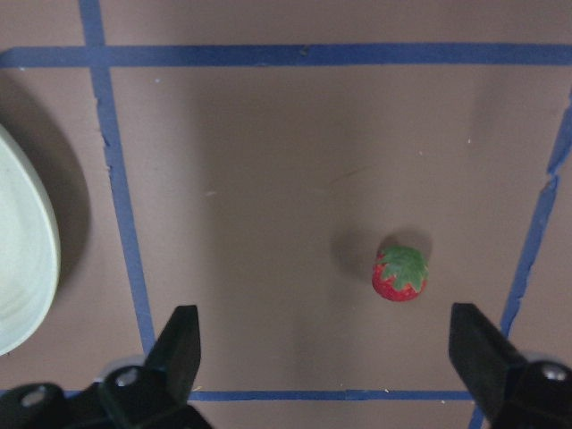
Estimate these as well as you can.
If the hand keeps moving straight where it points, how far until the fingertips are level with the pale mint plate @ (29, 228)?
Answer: 2.8 inches
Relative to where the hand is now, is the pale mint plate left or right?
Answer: Left
